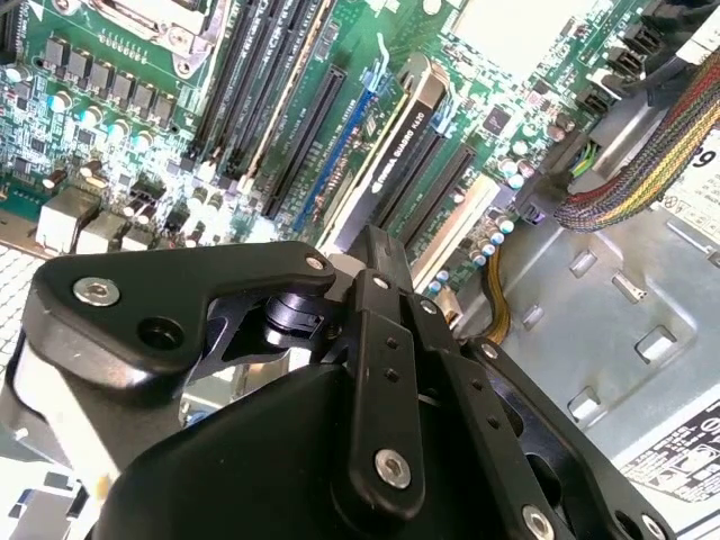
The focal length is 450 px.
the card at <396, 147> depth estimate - 17 centimetres
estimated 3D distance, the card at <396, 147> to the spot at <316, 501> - 13 centimetres
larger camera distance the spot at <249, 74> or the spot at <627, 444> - the spot at <249, 74>
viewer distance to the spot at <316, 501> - 6 centimetres
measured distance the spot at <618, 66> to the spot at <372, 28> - 13 centimetres
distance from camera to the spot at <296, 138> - 23 centimetres
